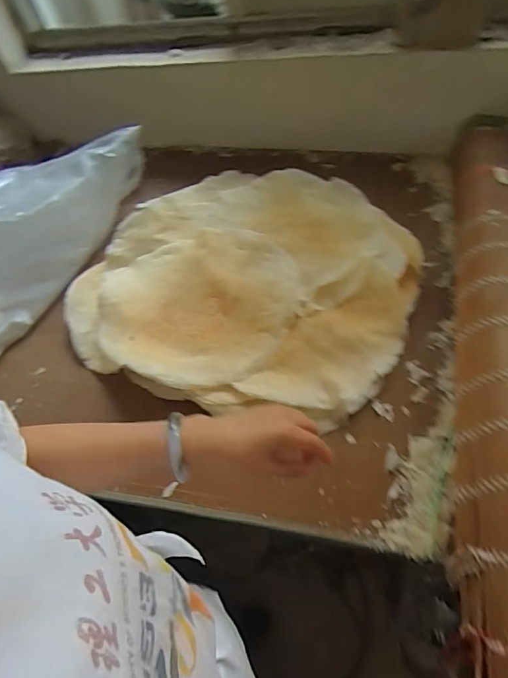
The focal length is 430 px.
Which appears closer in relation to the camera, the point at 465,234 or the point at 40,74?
the point at 465,234

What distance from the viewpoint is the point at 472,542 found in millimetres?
482

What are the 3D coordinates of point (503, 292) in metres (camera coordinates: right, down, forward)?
(0.380, -0.071, 0.643)

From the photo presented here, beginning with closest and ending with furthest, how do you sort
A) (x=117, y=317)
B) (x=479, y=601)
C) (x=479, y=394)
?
(x=479, y=601), (x=479, y=394), (x=117, y=317)

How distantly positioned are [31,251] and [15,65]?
614mm

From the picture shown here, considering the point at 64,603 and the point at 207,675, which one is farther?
the point at 207,675

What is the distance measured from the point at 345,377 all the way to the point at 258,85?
805 millimetres

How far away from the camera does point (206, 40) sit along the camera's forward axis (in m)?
1.071

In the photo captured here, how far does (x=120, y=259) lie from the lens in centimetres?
94.1

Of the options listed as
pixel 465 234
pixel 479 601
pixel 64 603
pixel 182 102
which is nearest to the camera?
pixel 64 603

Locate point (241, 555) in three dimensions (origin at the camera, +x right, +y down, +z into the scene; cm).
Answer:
(-3.5, 64.0, 128.0)

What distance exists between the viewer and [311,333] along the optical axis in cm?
75.7

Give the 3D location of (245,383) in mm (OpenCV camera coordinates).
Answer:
(-14, 75, 720)

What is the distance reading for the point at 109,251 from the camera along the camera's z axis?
95.2 centimetres

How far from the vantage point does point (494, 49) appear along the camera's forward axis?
2.922 ft

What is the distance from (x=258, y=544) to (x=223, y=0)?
4.888 ft

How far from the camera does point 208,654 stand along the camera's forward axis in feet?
0.967

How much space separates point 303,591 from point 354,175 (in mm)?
1115

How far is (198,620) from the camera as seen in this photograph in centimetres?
29.8

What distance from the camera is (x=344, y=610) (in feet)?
3.740

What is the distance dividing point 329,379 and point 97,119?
3.457 feet

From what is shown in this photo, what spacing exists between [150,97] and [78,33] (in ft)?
0.804

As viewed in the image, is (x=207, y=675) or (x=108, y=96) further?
(x=108, y=96)
